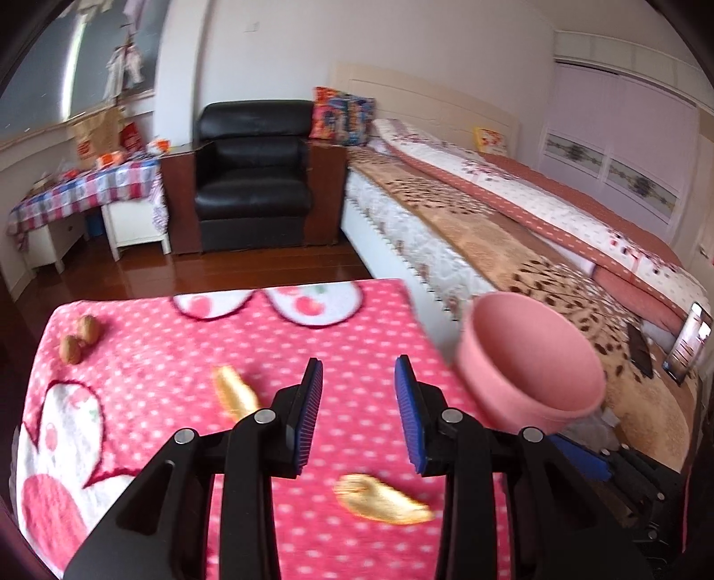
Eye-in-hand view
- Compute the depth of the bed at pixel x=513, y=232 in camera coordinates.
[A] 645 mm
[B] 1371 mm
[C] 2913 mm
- A
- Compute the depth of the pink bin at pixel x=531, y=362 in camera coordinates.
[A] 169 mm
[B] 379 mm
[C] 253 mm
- B
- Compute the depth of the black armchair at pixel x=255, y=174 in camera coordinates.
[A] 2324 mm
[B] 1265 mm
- B
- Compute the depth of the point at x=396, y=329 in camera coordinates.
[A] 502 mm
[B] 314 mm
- B
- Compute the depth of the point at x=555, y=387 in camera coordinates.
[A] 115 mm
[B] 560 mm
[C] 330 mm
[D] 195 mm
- C
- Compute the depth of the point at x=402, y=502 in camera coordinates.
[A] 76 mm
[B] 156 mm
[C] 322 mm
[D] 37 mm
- B
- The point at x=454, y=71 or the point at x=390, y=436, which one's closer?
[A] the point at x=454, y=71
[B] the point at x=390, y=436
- B
